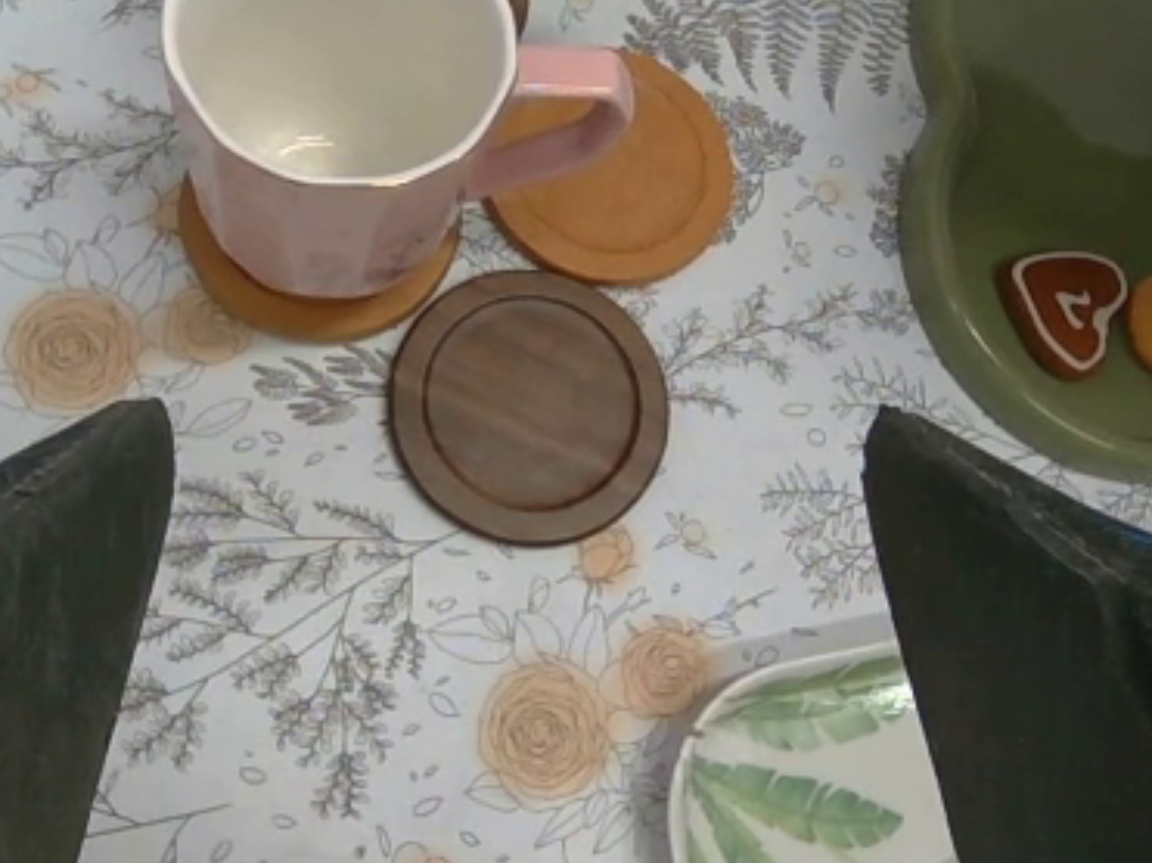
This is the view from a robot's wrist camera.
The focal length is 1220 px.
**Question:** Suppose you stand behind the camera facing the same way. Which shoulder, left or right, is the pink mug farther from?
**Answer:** Right

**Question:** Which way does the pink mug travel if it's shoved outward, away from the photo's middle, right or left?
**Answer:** Left

